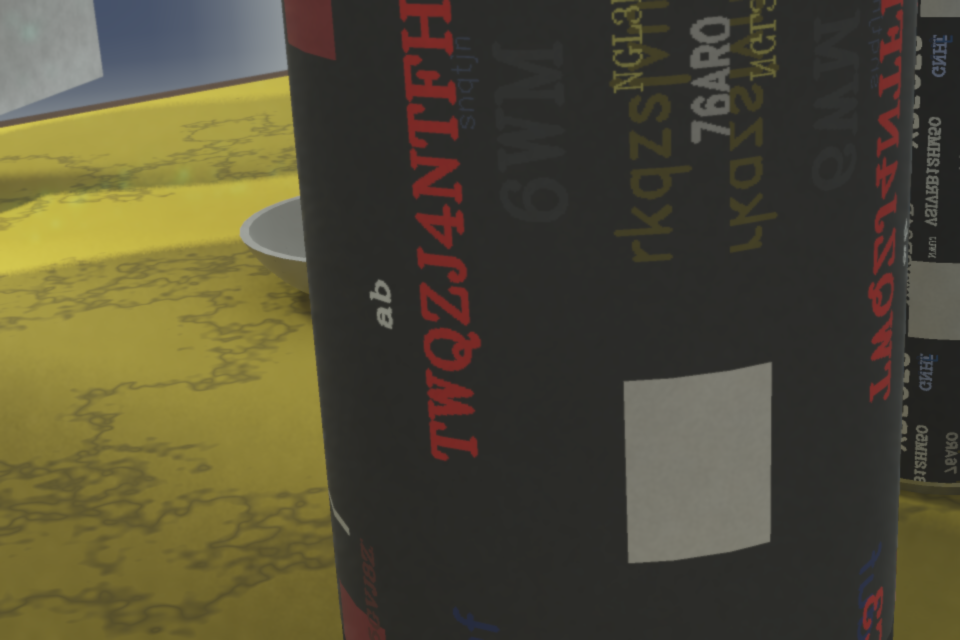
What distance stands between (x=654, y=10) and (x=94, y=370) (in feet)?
1.077

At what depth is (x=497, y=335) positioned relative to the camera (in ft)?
0.652

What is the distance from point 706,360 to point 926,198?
0.164 meters

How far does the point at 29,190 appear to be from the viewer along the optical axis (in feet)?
2.260

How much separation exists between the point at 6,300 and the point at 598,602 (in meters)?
0.384

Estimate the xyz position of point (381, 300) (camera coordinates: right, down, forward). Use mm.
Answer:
(-13, -3, 207)

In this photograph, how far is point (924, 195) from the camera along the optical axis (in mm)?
343

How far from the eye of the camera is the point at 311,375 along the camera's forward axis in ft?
1.519

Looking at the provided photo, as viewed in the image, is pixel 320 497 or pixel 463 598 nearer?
pixel 463 598

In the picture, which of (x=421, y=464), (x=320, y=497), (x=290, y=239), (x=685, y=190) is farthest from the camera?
(x=290, y=239)

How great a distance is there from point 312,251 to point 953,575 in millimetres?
178

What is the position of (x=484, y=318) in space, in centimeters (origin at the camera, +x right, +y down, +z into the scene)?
(0.1, 0.0, 19.8)

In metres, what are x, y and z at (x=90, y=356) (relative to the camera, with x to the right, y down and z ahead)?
(-0.120, 0.011, 0.488)

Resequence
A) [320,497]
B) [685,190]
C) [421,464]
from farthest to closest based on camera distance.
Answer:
[320,497] → [421,464] → [685,190]

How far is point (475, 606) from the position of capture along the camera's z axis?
0.214 metres

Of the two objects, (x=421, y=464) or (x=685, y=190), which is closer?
(x=685, y=190)

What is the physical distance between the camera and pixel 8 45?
16.617 feet

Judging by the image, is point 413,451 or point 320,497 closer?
point 413,451

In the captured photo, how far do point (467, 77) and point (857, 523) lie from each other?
8.4cm

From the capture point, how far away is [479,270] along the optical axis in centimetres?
19.7

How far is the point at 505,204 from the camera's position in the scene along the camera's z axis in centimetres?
19.2

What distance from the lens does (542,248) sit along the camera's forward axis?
0.193m
